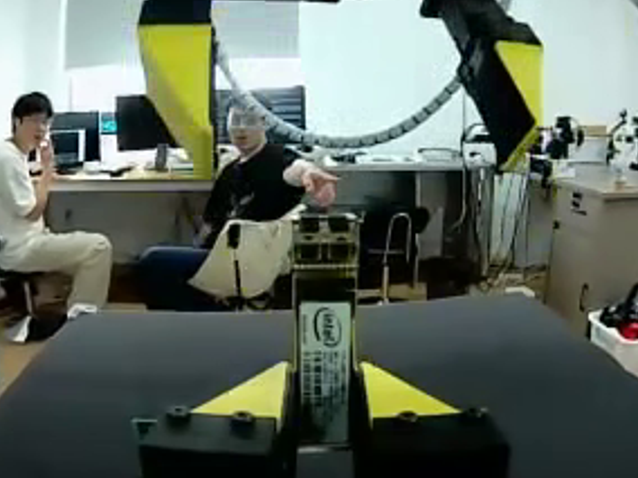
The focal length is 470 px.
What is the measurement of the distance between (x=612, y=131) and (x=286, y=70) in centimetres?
209.5

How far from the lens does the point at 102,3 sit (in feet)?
8.585

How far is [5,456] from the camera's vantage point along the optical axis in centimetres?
32.0

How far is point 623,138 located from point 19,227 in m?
3.410

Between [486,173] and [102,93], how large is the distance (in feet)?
8.095

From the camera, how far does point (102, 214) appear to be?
111.00 inches

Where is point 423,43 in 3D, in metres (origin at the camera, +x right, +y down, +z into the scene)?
(0.659, -1.216, 2.733)

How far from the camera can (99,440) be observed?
370 mm

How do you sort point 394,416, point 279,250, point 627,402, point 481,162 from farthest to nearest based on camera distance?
point 481,162 > point 279,250 > point 627,402 > point 394,416

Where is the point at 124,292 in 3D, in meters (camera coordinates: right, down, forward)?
(-1.155, 0.340, 2.651)

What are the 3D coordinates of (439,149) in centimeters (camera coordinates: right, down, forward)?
(74.8, -55.1, 283.5)

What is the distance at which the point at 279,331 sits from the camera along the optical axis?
1.980ft

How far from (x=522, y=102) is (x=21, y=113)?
7.738 ft

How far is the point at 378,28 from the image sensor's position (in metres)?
2.707

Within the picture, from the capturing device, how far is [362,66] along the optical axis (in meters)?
2.761

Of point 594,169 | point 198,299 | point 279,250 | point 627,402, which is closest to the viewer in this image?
point 627,402

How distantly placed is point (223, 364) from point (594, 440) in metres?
0.395

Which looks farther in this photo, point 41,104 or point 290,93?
point 290,93

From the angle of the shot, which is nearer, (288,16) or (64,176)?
(64,176)

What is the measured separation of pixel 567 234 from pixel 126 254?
253.2 centimetres

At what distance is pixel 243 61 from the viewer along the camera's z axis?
2.738m

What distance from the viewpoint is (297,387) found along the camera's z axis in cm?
10.4
